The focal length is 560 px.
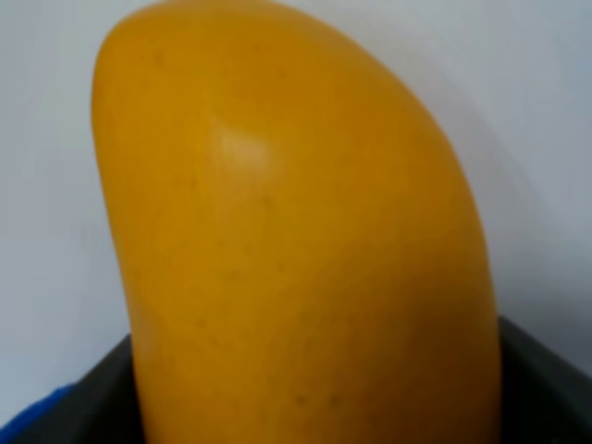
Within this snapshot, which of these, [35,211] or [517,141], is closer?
[517,141]

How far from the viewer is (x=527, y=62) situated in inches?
4.16

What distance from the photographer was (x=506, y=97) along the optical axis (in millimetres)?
109

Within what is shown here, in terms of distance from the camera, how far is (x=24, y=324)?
161 mm

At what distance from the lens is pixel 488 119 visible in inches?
4.37

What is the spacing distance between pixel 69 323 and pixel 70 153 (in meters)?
0.050

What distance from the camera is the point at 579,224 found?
11.4cm

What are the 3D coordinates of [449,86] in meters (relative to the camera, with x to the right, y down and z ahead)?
(0.030, -0.026, 0.110)

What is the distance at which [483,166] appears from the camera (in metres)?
0.115

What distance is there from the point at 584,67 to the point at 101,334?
132 mm

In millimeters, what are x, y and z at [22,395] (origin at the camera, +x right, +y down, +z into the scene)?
(-82, 53, 171)

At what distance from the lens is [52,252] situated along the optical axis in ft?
0.490

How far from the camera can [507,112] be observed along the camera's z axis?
0.360 ft

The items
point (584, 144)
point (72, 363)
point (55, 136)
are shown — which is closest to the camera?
point (584, 144)

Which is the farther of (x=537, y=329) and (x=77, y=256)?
(x=77, y=256)

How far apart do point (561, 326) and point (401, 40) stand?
7.0 cm

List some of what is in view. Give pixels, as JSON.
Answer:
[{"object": "mango", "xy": [297, 240]}]

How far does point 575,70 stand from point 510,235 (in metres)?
0.034
